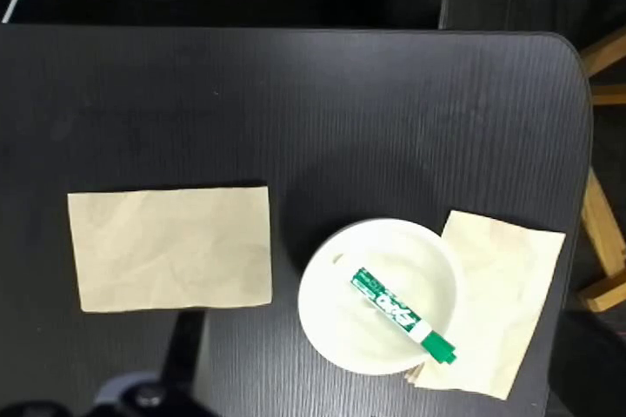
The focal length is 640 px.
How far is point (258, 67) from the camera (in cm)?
49.0
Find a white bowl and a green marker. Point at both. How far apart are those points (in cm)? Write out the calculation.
White bowl: pixel (402, 249), depth ≈ 52.9 cm
Green marker: pixel (416, 327), depth ≈ 52.5 cm
Gap in the image plane ≈ 6.6 cm
Depth gap = 52.9 - 52.5 = 0.4 cm
Total distance = sqrt(gap in the image plane^2 + depth gap^2) = sqrt(6.6^2 + 0.4^2) = 6.6 cm
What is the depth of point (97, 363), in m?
0.57
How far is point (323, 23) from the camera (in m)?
1.33
